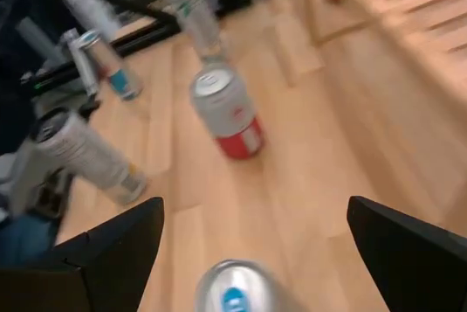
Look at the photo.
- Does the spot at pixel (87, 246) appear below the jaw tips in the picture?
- Yes.
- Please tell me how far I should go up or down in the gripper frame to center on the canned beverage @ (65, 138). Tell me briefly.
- You'd move 33 millimetres down.
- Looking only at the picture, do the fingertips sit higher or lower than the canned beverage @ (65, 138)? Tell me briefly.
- The fingertips are lower in the picture.
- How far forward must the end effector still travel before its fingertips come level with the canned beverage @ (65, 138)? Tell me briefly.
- Close to 203 millimetres.
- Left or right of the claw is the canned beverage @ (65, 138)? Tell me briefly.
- Left, as far as I can tell.
